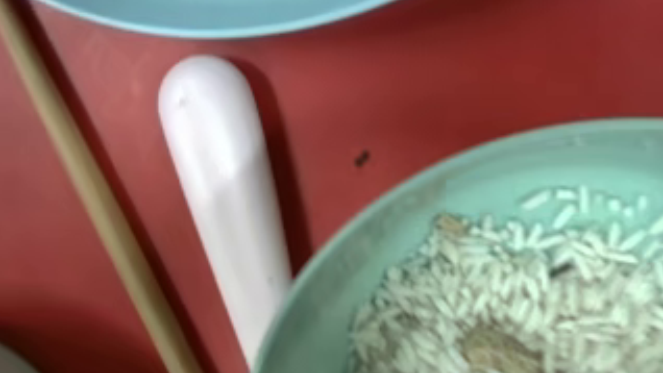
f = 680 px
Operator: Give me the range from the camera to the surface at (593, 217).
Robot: 137 mm
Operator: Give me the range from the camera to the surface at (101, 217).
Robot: 162 mm
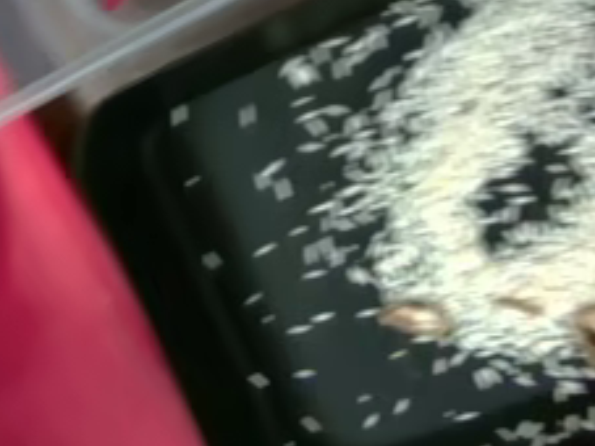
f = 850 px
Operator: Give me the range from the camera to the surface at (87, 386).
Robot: 337 mm
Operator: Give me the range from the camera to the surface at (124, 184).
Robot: 298 mm
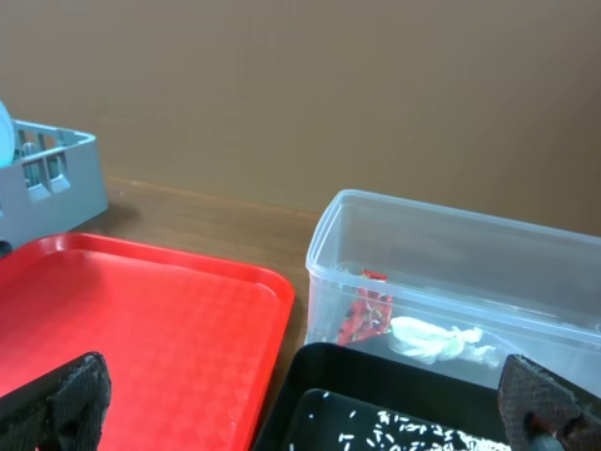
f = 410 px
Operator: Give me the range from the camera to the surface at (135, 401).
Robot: 298 mm
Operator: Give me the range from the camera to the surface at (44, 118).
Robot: 673 mm
